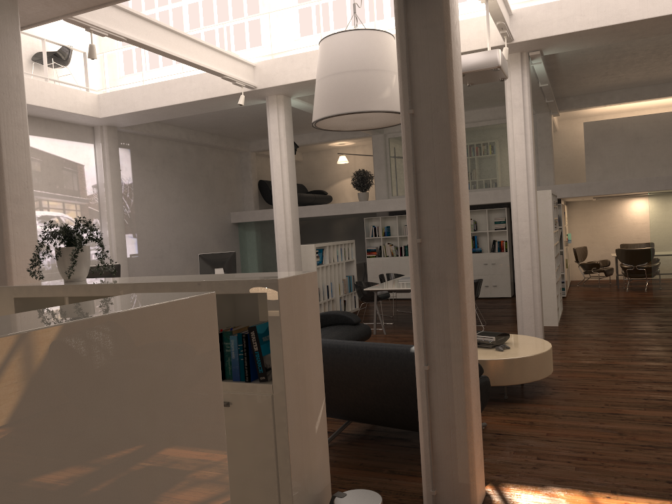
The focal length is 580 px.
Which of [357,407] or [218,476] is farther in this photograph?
[357,407]

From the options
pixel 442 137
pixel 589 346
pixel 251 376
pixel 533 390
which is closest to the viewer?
pixel 251 376

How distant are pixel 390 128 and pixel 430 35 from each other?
13.6 meters

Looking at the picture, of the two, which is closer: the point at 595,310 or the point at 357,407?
the point at 357,407

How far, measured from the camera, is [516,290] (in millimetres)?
10224

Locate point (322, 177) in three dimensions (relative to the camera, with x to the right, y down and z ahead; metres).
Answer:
(-0.53, -2.93, 22.87)

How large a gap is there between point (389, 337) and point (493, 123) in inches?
316

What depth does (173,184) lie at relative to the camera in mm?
16438

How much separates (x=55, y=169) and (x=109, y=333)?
1202 cm

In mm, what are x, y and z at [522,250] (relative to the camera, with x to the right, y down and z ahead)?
(3221, -28, 10076)

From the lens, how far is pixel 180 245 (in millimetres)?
16621

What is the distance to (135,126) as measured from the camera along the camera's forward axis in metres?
14.7

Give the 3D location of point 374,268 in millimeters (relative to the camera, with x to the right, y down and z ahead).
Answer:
(1156, 484, 17517)

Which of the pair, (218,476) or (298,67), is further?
(298,67)

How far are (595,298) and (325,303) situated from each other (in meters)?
7.11

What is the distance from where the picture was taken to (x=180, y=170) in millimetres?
16756

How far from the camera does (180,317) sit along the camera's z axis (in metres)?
2.64

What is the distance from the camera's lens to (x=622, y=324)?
11292 millimetres

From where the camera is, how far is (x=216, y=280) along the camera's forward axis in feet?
12.0

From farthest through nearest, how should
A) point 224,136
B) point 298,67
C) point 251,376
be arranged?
point 224,136 → point 298,67 → point 251,376

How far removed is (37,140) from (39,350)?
12083mm

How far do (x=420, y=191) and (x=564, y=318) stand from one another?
9.28 m

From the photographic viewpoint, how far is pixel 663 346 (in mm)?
9240
